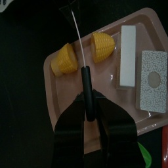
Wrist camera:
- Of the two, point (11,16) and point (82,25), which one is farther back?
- Point (11,16)
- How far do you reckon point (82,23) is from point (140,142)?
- 19.6 centimeters
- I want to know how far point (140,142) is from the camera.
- 17.2 centimeters
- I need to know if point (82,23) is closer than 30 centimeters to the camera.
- Yes
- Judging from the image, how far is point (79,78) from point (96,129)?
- 7.5 centimeters
